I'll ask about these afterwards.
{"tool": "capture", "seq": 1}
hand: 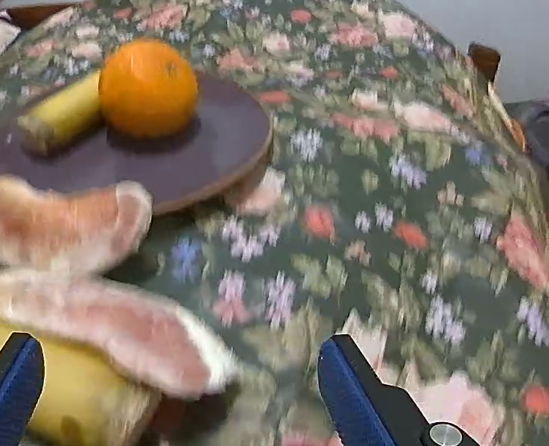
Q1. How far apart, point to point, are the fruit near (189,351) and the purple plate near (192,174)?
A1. 147 millimetres.

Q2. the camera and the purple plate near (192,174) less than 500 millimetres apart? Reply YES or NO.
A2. YES.

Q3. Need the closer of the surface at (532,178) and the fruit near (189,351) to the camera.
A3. The fruit near (189,351).

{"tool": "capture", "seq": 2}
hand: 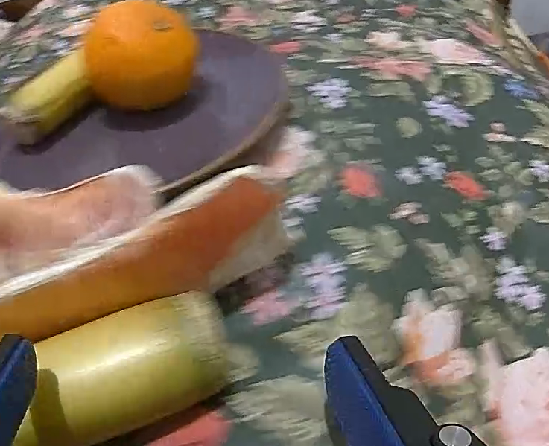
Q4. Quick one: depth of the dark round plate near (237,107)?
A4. 246 millimetres.

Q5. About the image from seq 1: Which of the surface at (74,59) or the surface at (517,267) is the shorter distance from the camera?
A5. The surface at (517,267).

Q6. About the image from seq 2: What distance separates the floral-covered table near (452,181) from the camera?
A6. 224 millimetres.

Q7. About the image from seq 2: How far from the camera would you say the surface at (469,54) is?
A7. 325 millimetres.

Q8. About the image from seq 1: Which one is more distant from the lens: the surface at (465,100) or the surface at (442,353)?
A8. The surface at (465,100).

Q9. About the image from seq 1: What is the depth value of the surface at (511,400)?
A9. 199 millimetres.

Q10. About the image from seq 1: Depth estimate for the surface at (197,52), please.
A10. 516 millimetres.

